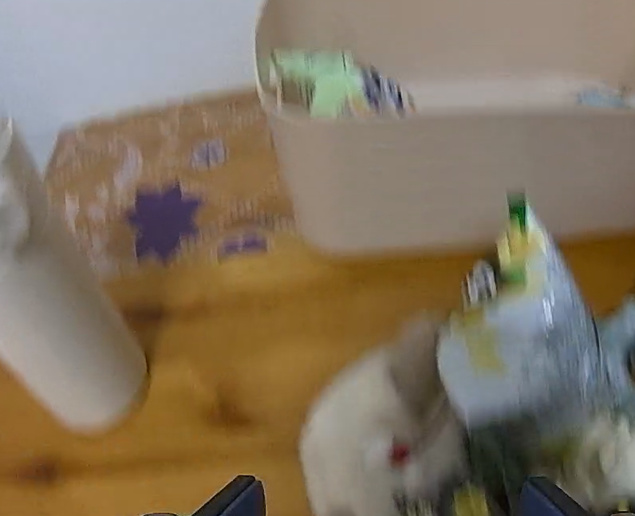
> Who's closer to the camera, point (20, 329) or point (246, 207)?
In the depth comparison of point (20, 329) and point (246, 207), the closer one is point (20, 329).
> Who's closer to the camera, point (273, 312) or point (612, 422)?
In the depth comparison of point (273, 312) and point (612, 422), the closer one is point (612, 422).
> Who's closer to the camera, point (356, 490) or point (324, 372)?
In the depth comparison of point (356, 490) and point (324, 372), the closer one is point (356, 490).
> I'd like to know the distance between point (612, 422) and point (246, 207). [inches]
A straight line from point (612, 422) to point (246, 207) would be 11.0 in long.
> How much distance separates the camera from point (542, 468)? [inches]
Point (542, 468) has a depth from the camera of 8.3 in.
